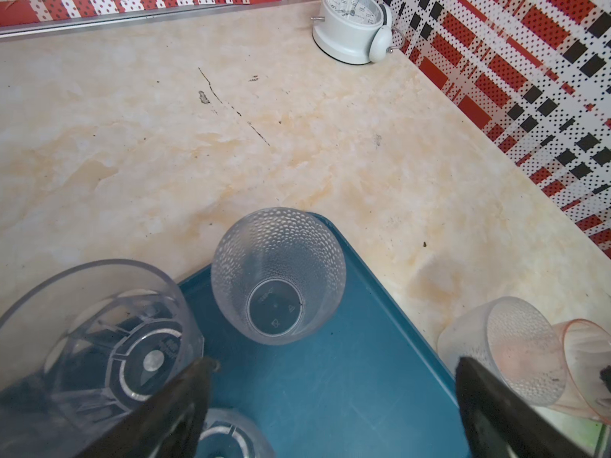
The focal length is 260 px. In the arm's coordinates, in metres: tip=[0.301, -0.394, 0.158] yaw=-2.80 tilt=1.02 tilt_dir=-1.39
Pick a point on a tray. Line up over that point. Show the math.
Tray: at (352, 392)
Spot straight below the gripper: (289, 380)
Gap right in the image ~ 0.056 m
Gap up in the image ~ -0.008 m
Image right, in the arm's axes = (cos(yaw), sin(yaw)) = (cos(-2.80), sin(-2.80)) = (-0.942, -0.335)
Image up, in the arm's axes = (-sin(yaw), cos(yaw)) = (0.335, -0.942)
Move = gap right * image right + gap up * image up = 0.056 * (-0.942, -0.335) + (-0.008) * (0.335, -0.942) = (-0.055, -0.011) m
New position = tip + move = (0.301, -0.394) + (-0.055, -0.011) = (0.246, -0.405) m
Length of the move = sqrt((-0.055)**2 + (-0.011)**2) = 0.056 m
Lined up to begin with (within 0.02 m)? 0.056 >= 0.02, so no
